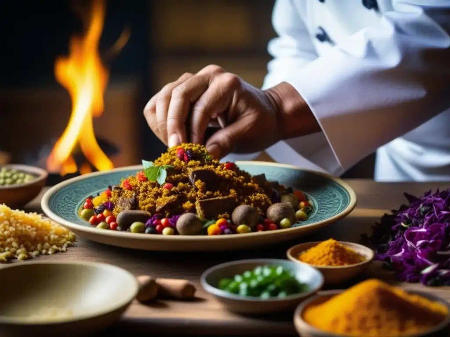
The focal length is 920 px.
Let me know the length of the piece of meat at [215, 206]. I need it in cm. Roughly is fine. Format: JSON
=> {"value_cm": 4}
What's farther from the viewpoint: the bowl of orange spice at [333, 258] or the pile of bulgur at [186, 189]? Format: JSON
=> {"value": "pile of bulgur"}
What size is the small ceramic bowl at [257, 302] along its longest edge? I need it in cm. Roughly is fine. Format: JSON
=> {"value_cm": 10}
